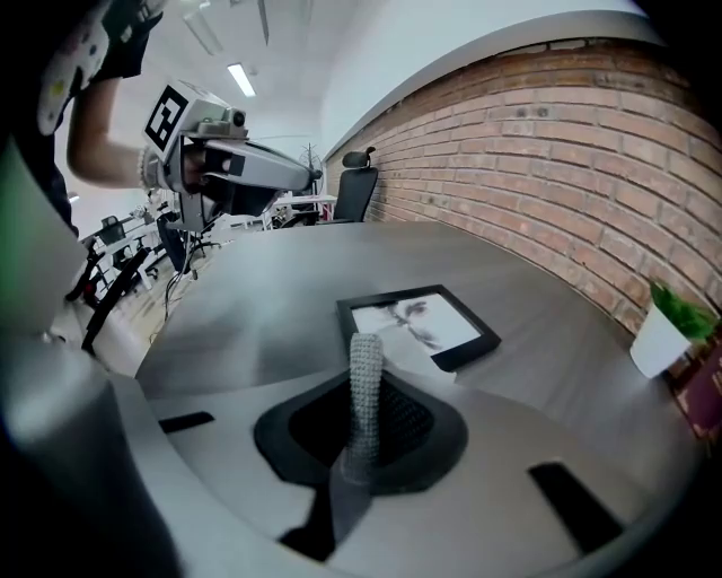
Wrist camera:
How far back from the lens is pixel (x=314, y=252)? 358 millimetres
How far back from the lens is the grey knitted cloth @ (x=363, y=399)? 82 millimetres
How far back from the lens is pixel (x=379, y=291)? 241 millimetres
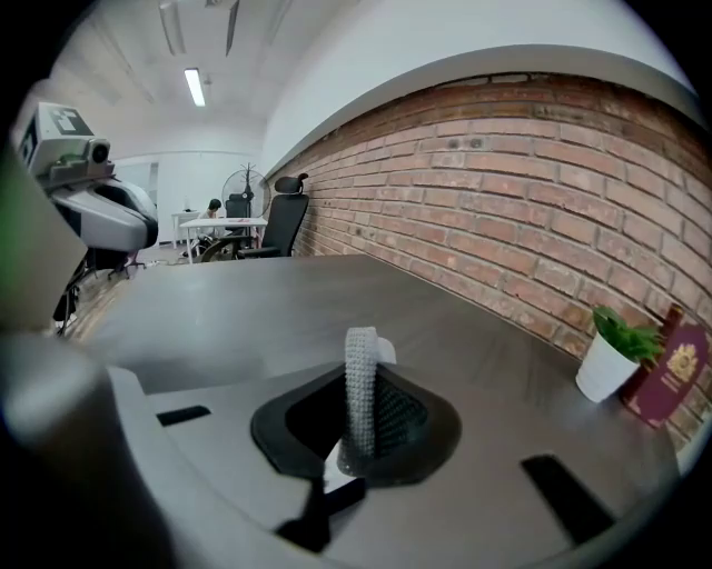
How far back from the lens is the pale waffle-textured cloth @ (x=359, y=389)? 85 millimetres
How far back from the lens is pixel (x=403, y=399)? 67 millimetres
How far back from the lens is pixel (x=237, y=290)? 297 millimetres
